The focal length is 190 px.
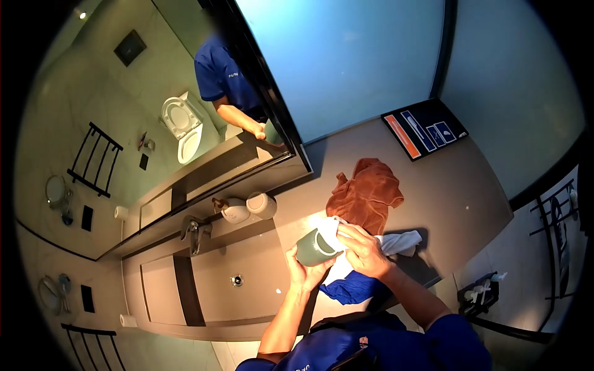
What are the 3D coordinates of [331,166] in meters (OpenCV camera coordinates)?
(0.101, -0.076, 0.682)

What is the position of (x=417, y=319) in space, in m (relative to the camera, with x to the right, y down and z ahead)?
(0.268, 0.308, 0.302)

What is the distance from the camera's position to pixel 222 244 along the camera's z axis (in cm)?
81.4

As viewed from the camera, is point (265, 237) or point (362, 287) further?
point (265, 237)

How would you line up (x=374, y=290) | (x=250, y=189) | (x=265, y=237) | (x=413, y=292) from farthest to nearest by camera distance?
(x=265, y=237), (x=250, y=189), (x=374, y=290), (x=413, y=292)

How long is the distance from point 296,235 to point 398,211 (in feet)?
1.26

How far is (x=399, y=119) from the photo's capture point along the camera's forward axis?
67.7cm

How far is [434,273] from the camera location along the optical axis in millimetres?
524

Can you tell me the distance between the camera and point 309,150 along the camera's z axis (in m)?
0.73

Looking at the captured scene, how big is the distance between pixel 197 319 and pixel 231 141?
887 mm

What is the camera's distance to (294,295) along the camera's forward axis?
1.324 ft

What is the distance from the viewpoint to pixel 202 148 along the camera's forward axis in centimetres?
167.8

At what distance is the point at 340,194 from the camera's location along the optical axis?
0.60 metres

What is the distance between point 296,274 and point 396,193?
39.6 cm

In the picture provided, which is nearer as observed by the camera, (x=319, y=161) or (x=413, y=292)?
(x=413, y=292)

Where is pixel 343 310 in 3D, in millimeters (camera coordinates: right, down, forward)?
(123, 376, 481)

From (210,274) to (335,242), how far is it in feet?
2.28

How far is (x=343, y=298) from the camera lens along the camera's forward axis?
1.554 ft

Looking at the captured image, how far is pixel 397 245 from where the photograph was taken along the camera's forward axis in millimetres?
494

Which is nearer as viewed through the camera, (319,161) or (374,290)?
(374,290)

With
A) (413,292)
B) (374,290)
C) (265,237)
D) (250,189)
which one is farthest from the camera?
(265,237)

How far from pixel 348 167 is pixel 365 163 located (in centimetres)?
6.1

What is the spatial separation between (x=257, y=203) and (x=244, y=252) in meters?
0.31
